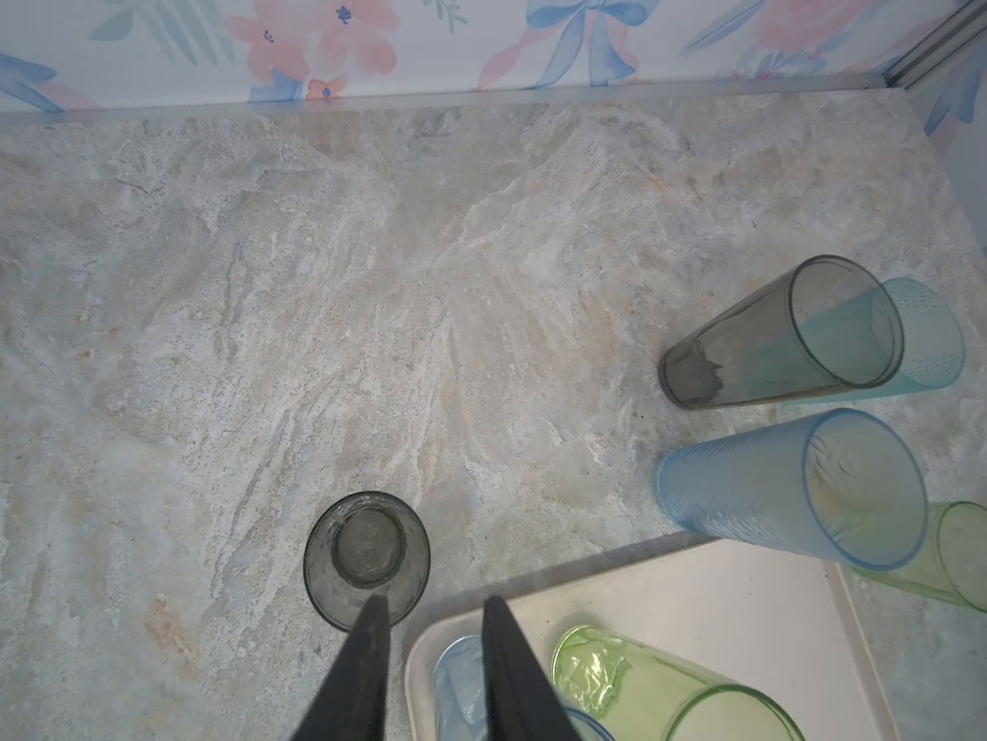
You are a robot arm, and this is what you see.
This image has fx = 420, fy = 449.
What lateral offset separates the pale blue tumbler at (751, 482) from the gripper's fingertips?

19.7 centimeters right

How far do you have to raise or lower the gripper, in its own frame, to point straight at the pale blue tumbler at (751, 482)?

8.6 centimeters down

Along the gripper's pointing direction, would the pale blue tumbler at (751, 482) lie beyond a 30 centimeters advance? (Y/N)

N

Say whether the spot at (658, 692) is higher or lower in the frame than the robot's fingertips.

lower

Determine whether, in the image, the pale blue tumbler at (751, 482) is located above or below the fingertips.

above

